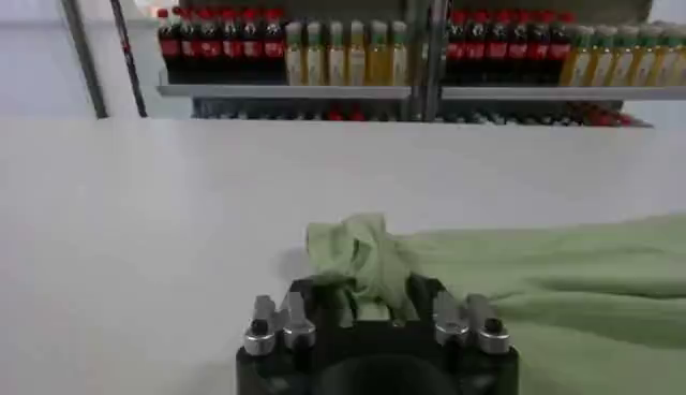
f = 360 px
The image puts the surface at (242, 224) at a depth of 0.3 metres.
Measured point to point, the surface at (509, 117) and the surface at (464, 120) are 0.2 metres apart.
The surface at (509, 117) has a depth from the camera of 1.4 metres.
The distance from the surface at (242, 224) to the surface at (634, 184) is 0.4 metres.
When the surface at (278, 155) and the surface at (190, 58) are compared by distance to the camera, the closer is the surface at (278, 155).
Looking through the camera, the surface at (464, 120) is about 1.4 metres away.
